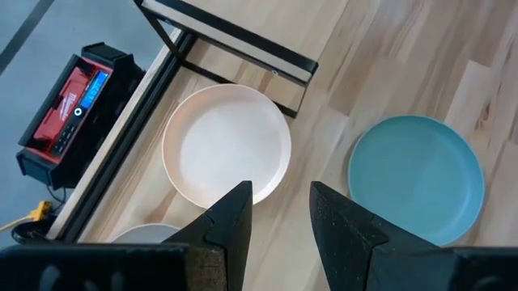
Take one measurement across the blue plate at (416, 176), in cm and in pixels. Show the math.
Physical size ≈ 18.6 cm
Edge pixels: (358, 141), (481, 206)
Size in the image = √((481 − 358)² + (206 − 141)²) = 139 px
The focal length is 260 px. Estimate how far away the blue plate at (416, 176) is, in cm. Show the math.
Depth = focal length × physical size / size in the image = 260 × 18.6 / 139 = 34.8 cm
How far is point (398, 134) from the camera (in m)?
0.391
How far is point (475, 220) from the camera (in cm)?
37.0
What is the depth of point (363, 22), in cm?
43.3
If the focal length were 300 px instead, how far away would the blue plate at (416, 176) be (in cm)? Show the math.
Depth = focal length × physical size / size in the image = 300 × 18.6 / 139 = 40.1 cm
